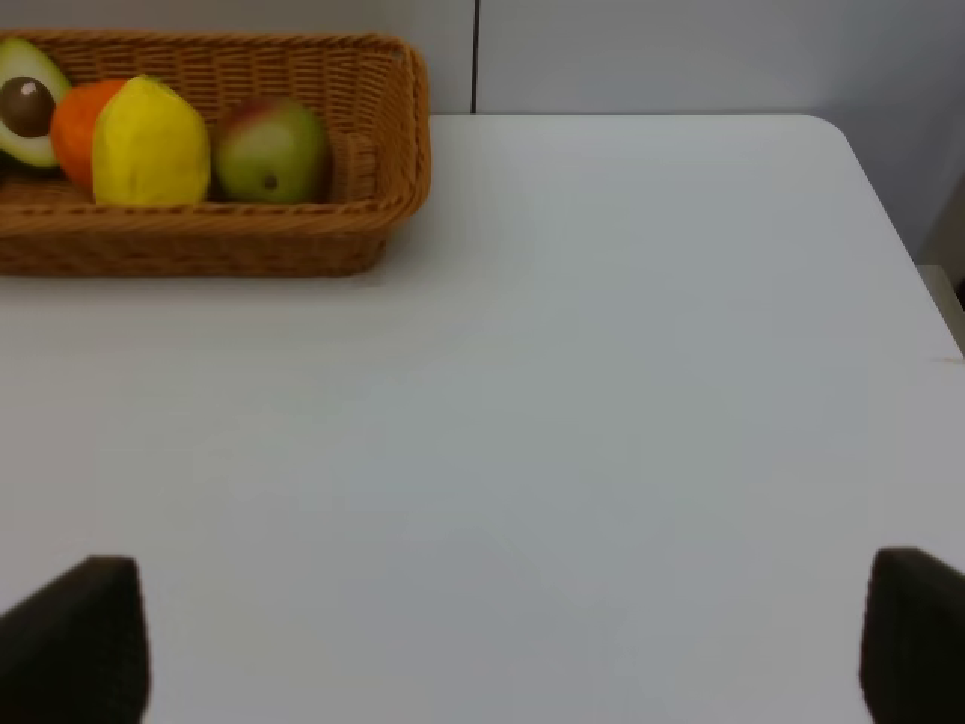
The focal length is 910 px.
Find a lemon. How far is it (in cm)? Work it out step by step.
Position in the image: (153, 150)
Opposite edges: (151, 79), (151, 204)
Span in the image = 204 - 79 = 125 px
Physical span ~ 7.4 cm
Depth = focal length * physical span / span in the image = 910 * 7.4 / 125 = 53.9 cm
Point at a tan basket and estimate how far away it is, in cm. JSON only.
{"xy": [364, 82], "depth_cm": 63.5}
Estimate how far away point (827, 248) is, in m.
0.589
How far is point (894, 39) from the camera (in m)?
0.656
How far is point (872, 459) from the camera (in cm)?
47.4
